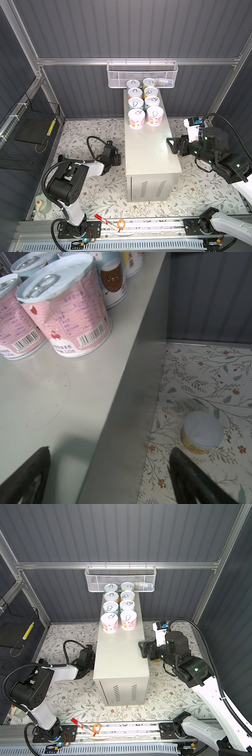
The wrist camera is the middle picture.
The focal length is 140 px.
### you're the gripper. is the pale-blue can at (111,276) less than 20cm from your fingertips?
Yes

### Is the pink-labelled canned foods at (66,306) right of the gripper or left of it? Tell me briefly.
Relative to the gripper, the pink-labelled canned foods at (66,306) is on the left.

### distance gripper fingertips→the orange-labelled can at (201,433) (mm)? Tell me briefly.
The orange-labelled can at (201,433) is located 303mm from the end effector's fingertips.

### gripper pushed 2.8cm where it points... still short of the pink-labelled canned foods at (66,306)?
Yes

